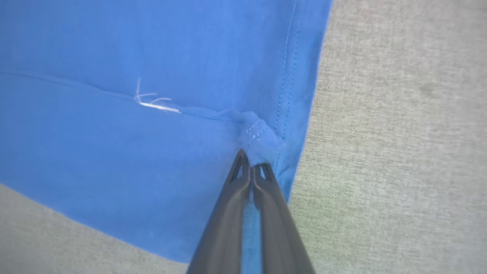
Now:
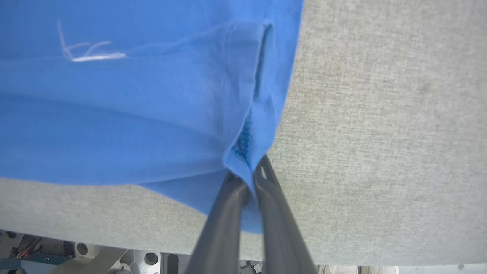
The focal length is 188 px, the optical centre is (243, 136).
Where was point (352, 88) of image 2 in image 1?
[380, 255]
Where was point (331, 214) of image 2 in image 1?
out of view
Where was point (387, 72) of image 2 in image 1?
[414, 244]
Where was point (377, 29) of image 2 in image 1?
[405, 210]
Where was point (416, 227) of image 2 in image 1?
out of view
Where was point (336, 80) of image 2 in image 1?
[367, 248]
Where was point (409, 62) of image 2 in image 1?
[435, 237]
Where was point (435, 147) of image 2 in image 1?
out of view
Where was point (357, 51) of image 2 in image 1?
[386, 227]
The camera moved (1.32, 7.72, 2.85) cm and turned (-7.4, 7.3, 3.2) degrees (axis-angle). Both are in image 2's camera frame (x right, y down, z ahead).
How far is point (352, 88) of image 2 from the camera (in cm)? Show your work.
Same point in image 1: (380, 255)
Lens distortion: too large to triangulate
Estimated depth ≈ 9.8 cm
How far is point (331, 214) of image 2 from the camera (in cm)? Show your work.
Same point in image 1: out of view, so can't triangulate
Estimated depth ≈ 11.5 cm
